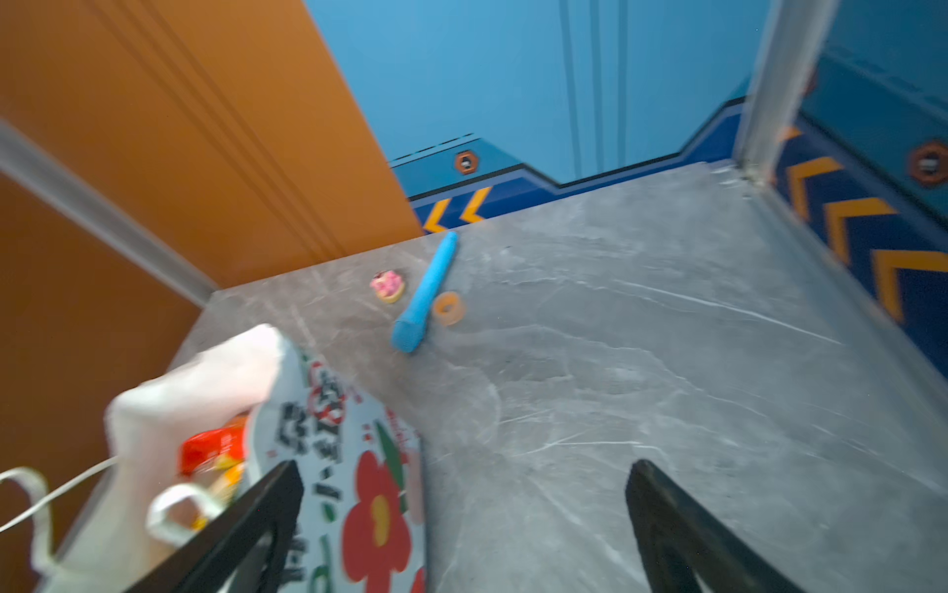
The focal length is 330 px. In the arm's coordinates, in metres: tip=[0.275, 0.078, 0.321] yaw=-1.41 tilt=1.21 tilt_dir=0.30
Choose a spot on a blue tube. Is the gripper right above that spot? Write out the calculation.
Blue tube: at (413, 319)
Going straight down, the gripper lands at: (570, 561)
Gap right in the picture ≈ -0.173 m
Gap up in the picture ≈ 0.276 m
Picture right, in the arm's axes = (cos(yaw), sin(yaw)) = (cos(-1.41), sin(-1.41)) = (0.160, -0.987)
Picture up, in the arm's axes = (-sin(yaw), cos(yaw)) = (0.987, 0.160)
Move = gap right * picture right + gap up * picture up = -0.173 * (0.160, -0.987) + 0.276 * (0.987, 0.160) = (0.245, 0.215) m
Goal = tip + move = (0.275, 0.078) + (0.245, 0.215) = (0.520, 0.293) m
Length of the move = sqrt(0.245^2 + 0.215^2) = 0.326 m
Lined up (within 0.02 m)? 0.326 >= 0.02, so no
